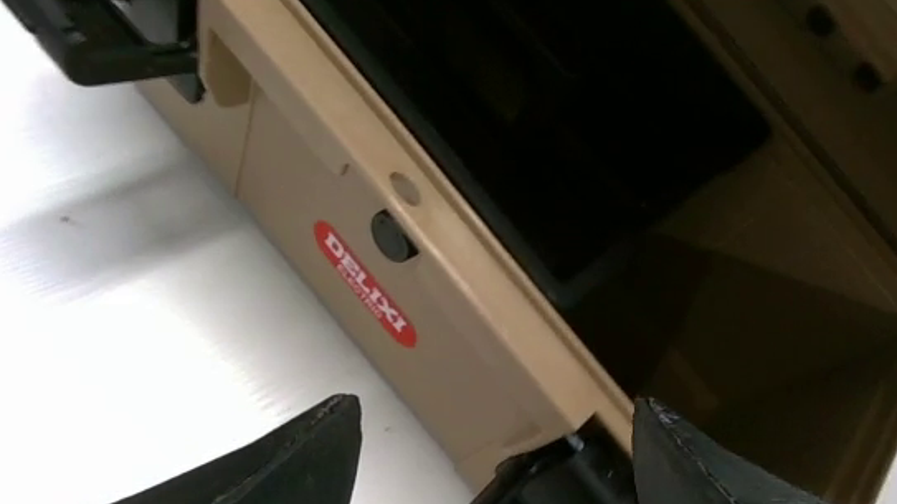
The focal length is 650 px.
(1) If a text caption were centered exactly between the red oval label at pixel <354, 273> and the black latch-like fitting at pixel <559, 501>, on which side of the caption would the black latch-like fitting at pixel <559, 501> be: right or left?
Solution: right
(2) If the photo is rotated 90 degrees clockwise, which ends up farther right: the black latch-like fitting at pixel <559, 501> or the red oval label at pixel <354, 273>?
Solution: the red oval label
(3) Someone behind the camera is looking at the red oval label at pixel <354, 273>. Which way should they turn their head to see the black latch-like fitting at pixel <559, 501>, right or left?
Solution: right
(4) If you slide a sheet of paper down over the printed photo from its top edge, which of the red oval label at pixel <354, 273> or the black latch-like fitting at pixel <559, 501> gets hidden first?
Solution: the red oval label
